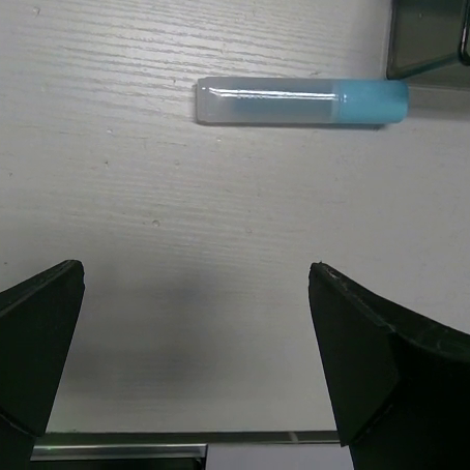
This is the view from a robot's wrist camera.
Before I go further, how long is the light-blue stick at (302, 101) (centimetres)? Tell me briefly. About 11.7 centimeters, I think.
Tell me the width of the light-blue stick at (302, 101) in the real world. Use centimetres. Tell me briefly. Just about 2.4 centimeters.
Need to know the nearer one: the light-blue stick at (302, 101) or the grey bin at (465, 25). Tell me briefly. The grey bin is the nearer one.
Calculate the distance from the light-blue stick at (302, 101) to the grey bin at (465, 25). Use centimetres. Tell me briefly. Roughly 7.7 centimeters in a straight line.
